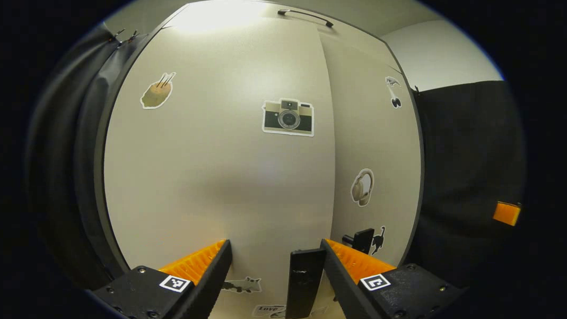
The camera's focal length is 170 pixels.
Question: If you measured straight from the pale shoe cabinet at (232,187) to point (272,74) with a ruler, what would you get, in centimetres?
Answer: Around 14.3 cm

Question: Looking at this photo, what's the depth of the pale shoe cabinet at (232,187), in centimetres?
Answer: Around 14.7 cm

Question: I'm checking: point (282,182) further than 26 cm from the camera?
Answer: Nope

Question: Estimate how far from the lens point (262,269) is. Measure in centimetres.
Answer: Around 14.4 cm

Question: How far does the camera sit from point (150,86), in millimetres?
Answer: Around 136 mm

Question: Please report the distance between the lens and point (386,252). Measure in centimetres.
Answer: Around 24.2 cm

